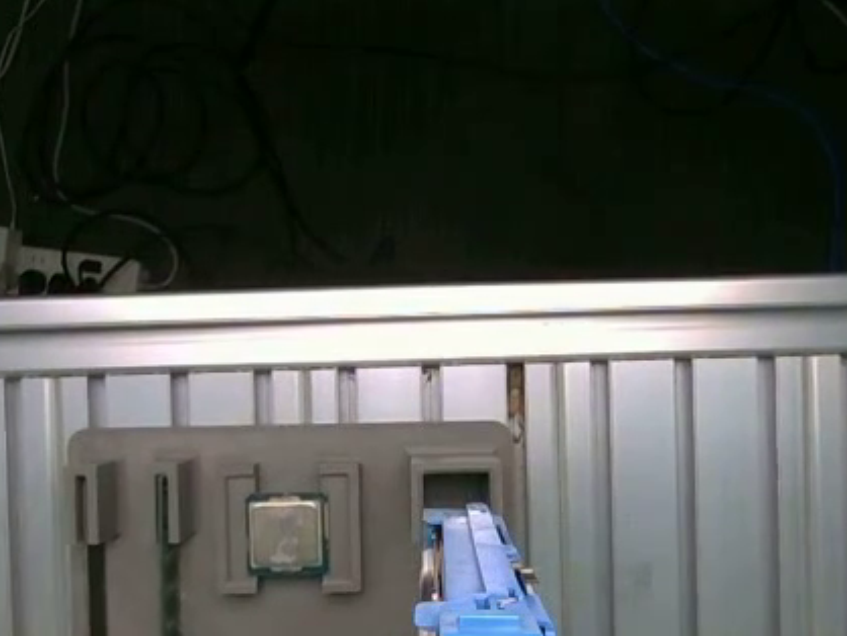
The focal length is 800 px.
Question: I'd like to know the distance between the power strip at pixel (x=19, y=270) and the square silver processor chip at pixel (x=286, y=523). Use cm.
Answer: 103.2 centimeters

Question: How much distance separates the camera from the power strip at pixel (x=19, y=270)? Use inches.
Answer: 47.3 inches

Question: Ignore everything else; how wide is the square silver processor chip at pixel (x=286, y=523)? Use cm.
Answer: 3.4 centimeters

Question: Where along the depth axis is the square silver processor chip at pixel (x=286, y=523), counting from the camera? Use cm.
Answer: 36.1 centimeters

